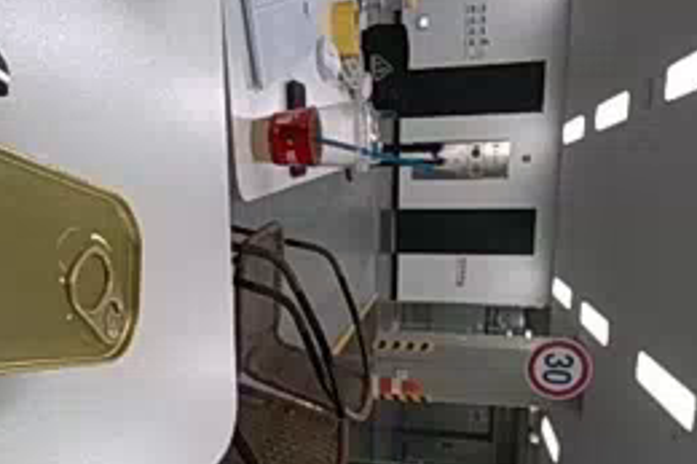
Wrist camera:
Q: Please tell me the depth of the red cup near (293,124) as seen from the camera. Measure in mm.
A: 758
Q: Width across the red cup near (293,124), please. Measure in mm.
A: 65
